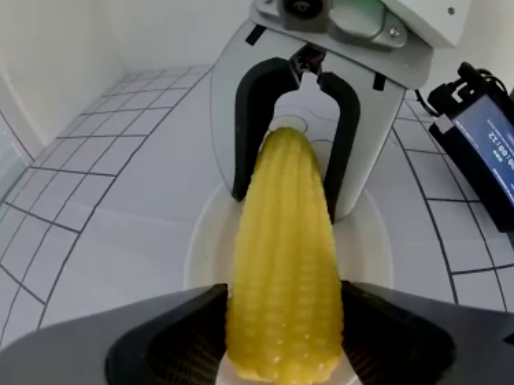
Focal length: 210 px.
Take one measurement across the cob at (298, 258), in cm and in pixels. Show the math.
Real size ≈ 4.6 cm
Opposite edges: (235, 258), (336, 258)
Size in the image = 336 − 235 = 101 px
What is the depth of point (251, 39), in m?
0.104
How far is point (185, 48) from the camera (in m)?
0.366
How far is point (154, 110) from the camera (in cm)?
26.8
